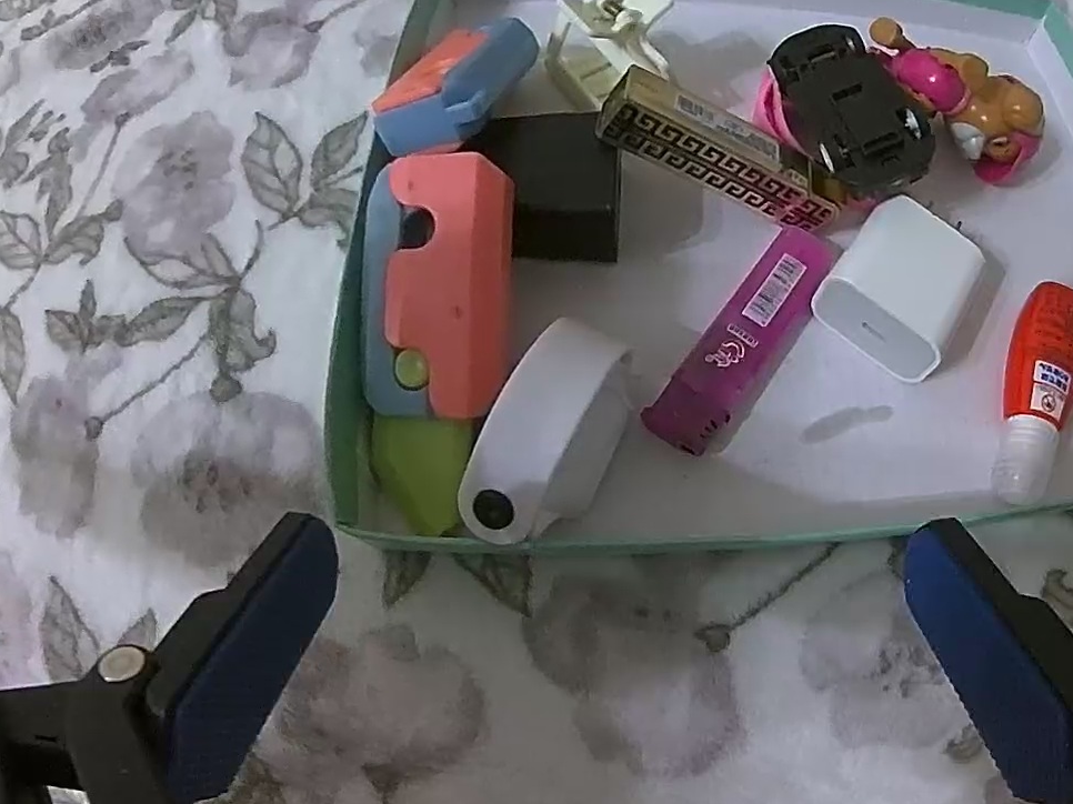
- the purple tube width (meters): 0.022
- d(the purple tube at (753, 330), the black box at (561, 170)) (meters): 0.073
